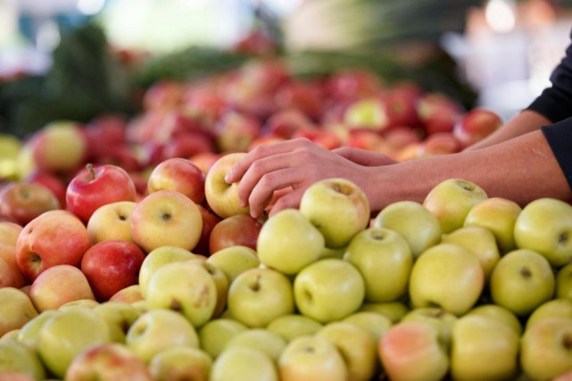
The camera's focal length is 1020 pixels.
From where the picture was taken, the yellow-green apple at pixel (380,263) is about 92.7 cm away.
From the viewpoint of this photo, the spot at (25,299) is 105.7 cm away.
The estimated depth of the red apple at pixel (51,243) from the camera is 112.8 cm.
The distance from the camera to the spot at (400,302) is 96.0 cm.
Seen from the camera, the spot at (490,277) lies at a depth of 95.7 cm.
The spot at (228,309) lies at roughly 94.9 cm from the camera.
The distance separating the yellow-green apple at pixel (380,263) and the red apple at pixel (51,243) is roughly 39.9 cm.
